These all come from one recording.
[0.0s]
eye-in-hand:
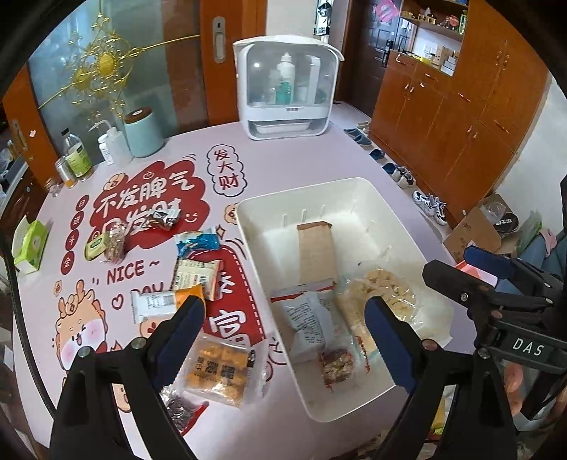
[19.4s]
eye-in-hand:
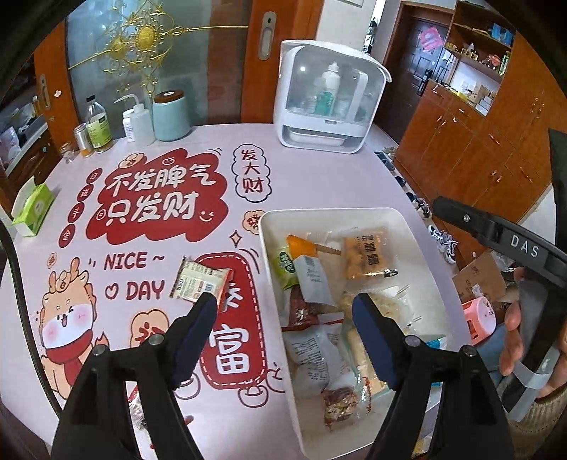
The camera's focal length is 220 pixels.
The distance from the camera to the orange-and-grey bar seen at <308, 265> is 30cm.
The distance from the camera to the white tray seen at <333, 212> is 32cm.
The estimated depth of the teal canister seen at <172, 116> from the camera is 46cm.
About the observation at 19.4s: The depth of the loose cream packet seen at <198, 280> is 30cm.
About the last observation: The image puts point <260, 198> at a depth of 43cm.
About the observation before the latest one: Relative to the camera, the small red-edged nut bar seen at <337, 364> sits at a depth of 24cm.
